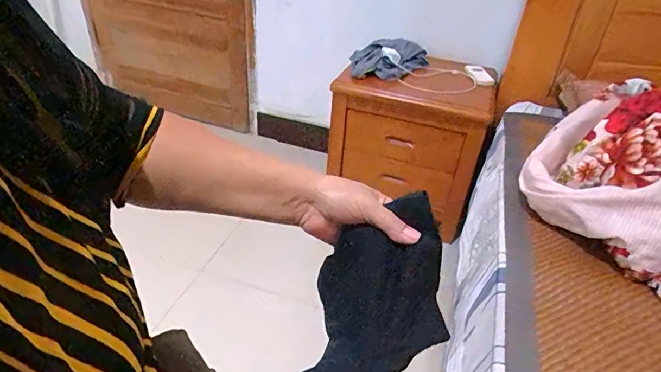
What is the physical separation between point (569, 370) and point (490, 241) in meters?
0.32

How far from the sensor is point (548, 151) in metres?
0.86

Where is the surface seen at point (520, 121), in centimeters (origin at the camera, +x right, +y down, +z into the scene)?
(53.4, -18.1, 121.8)

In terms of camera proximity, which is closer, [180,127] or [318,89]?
[180,127]

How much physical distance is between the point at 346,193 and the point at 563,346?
1.395 ft

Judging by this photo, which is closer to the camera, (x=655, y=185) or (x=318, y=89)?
(x=655, y=185)

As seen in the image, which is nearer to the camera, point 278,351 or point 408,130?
point 278,351

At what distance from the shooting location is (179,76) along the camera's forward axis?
2010mm

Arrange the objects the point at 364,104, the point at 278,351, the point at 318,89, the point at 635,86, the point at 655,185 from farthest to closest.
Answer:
the point at 318,89 > the point at 364,104 > the point at 635,86 > the point at 655,185 > the point at 278,351

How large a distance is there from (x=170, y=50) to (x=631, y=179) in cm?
185.5

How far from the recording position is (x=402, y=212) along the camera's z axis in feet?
1.37

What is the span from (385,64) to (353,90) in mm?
150

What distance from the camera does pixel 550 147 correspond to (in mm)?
856

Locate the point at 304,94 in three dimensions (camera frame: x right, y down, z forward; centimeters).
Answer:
(-11.2, -39.9, 187.9)

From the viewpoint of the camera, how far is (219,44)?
194.6cm

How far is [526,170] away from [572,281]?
21.4 cm

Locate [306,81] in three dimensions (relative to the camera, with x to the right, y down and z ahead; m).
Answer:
(-0.101, -0.446, 1.846)

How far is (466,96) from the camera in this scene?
1.29 metres

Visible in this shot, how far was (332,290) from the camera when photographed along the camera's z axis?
456 mm

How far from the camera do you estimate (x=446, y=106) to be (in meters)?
1.35

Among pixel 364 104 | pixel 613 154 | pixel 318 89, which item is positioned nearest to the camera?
pixel 613 154

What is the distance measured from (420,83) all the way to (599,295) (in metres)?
0.98

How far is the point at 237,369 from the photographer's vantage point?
0.51 m
